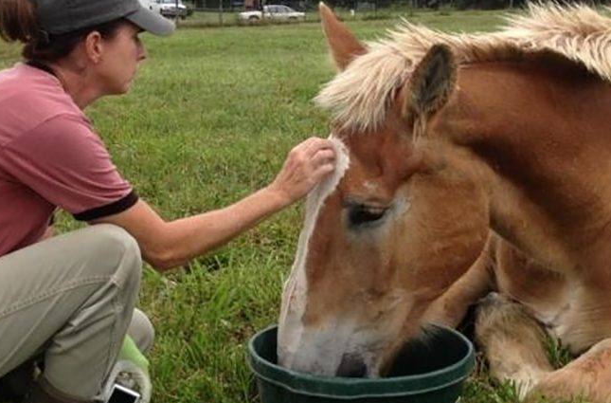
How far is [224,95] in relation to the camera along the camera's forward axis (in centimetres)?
1094

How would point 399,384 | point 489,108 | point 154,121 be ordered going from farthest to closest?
point 154,121
point 489,108
point 399,384

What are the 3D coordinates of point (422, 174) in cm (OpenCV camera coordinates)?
(36, -8, 287)

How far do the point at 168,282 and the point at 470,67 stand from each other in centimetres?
187

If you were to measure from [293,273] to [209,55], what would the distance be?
18.0 meters

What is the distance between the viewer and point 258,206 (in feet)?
9.37

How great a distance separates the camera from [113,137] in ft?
25.7

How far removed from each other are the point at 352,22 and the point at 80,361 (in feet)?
115

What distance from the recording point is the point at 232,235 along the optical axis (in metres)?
2.85

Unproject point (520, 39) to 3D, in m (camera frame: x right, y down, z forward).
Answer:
(0.74, -0.56, 3.21)

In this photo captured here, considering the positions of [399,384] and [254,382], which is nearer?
[399,384]

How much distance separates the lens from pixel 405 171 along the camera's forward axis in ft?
9.28

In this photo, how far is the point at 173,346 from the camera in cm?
348

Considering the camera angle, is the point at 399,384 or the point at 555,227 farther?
the point at 555,227

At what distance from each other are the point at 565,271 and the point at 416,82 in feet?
3.69

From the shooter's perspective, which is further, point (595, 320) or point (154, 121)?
point (154, 121)

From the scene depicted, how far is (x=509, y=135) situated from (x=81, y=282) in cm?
144

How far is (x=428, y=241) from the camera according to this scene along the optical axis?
2884mm

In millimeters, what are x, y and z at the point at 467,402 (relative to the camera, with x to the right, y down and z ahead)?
(528, 655, 3042)

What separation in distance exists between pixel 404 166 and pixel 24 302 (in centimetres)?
117

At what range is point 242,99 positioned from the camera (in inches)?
415

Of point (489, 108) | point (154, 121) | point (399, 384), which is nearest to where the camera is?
point (399, 384)

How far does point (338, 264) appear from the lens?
111 inches
